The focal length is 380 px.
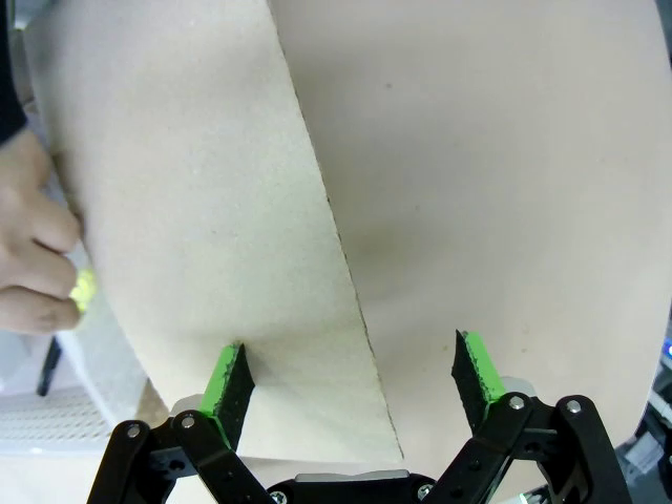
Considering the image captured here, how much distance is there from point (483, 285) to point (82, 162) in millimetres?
277

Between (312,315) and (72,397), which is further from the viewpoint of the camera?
(72,397)

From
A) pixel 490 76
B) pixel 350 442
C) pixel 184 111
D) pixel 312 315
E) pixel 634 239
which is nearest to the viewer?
pixel 184 111

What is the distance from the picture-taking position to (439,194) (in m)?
0.26

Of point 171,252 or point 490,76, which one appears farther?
point 490,76

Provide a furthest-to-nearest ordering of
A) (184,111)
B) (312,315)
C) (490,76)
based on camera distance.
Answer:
(490,76)
(312,315)
(184,111)

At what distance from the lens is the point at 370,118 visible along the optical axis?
0.24 m

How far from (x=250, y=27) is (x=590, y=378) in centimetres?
43.3

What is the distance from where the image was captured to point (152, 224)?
13.5 centimetres

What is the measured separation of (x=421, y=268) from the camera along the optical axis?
27.7cm

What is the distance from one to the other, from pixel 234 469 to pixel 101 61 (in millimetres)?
146

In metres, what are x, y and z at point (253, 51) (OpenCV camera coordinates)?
(-0.026, -0.065, 0.105)

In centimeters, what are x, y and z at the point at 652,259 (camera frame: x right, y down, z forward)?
(32.5, -0.1, 29.5)

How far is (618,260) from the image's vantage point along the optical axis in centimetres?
29.1

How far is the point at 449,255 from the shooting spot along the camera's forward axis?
0.903 ft

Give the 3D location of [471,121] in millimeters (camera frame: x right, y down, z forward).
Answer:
(95, -98, 243)

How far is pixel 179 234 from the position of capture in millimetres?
134

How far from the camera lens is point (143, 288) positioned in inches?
5.78

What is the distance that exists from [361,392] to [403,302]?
0.479ft

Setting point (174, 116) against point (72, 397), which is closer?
point (174, 116)

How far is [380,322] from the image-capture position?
0.29m

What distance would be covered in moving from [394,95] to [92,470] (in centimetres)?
49.2

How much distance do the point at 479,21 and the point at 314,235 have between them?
0.706ft
